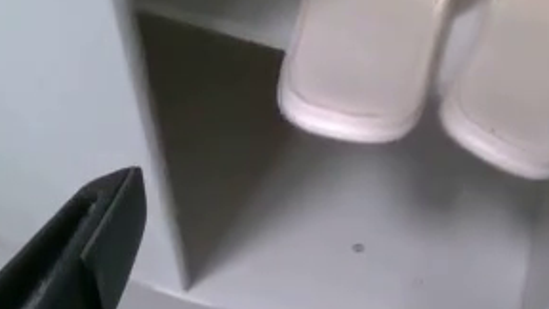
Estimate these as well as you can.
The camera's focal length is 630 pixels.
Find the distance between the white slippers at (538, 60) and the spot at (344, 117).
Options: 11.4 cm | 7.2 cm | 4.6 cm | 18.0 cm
11.4 cm
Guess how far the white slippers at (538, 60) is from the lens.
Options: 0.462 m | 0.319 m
0.319 m
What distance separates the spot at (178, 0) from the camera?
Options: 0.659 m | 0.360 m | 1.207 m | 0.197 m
0.360 m
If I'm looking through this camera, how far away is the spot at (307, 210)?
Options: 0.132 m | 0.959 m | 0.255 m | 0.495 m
0.495 m
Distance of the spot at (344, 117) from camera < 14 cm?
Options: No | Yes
No
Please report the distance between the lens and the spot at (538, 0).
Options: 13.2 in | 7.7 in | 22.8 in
13.2 in
